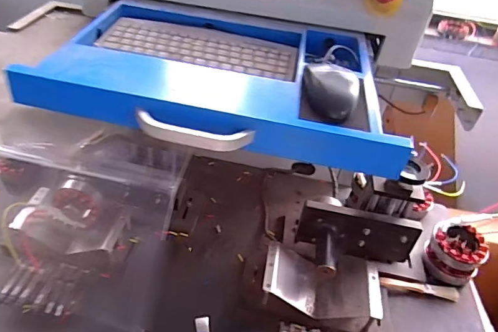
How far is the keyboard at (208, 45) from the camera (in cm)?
61.9
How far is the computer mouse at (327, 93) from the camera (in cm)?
48.6
